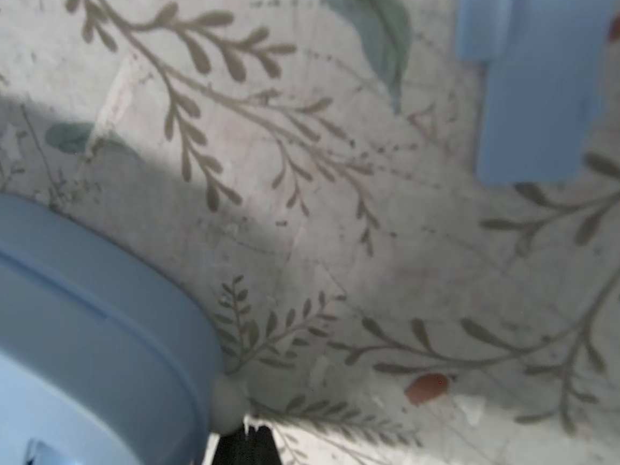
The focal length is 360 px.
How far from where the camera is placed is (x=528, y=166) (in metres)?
0.078

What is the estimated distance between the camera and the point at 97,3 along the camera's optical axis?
70 mm

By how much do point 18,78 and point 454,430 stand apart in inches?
5.37

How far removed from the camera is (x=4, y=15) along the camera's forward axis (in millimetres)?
72

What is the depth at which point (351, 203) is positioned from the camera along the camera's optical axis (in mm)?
82

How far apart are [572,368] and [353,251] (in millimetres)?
55

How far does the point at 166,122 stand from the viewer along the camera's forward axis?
7.8 cm

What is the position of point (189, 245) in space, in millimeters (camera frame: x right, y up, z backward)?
(-31, -3, -88)

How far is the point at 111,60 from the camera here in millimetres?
74

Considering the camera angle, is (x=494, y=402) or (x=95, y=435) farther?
(x=494, y=402)

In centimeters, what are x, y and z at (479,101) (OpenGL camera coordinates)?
(3.1, 2.3, -7.5)

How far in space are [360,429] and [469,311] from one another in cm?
4.3

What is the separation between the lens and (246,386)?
0.101 metres

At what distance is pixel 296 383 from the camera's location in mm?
100

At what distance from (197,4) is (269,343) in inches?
2.99

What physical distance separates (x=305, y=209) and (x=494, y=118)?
40 mm

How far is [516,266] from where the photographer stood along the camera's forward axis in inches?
3.35

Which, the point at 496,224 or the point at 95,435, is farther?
the point at 496,224

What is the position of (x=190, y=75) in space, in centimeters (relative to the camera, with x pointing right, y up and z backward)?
(-2.6, 3.1, -7.5)

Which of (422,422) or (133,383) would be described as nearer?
(133,383)

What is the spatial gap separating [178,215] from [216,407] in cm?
4.5
